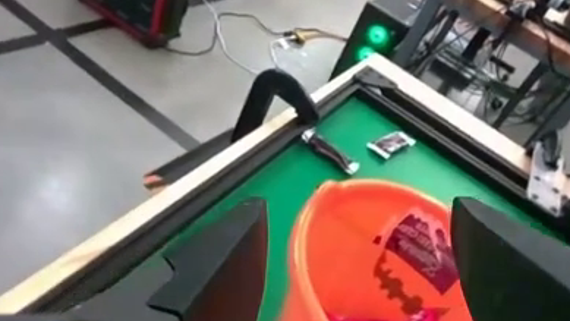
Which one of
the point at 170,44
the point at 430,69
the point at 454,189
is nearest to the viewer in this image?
the point at 454,189

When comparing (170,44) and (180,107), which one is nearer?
(180,107)

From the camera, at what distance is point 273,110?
700mm

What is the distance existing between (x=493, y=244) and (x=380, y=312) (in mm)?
333

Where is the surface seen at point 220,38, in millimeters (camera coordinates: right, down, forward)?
(-315, -605, 2366)

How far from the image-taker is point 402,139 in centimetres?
64.3

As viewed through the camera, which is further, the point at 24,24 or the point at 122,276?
the point at 24,24

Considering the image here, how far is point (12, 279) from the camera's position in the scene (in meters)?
1.218

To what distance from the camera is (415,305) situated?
37.8cm

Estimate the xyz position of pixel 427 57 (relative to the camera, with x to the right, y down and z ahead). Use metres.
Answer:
(0.748, -0.538, 2.422)

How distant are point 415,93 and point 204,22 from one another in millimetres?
1867

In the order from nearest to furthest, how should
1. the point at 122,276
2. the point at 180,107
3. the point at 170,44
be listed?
the point at 122,276 < the point at 180,107 < the point at 170,44

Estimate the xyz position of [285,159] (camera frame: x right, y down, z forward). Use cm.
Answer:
(0.1, -0.2, 54.2)

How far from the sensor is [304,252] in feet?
0.905

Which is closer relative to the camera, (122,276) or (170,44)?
(122,276)

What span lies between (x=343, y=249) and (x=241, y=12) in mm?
2469

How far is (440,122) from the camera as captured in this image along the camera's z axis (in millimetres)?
701

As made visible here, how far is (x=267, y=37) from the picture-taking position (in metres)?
2.538

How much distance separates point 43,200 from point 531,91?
2.418 metres

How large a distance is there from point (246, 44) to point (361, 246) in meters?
2.157

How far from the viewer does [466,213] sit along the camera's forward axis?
9.5 cm

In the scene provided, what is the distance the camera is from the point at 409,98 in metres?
0.713

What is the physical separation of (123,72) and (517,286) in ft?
6.578
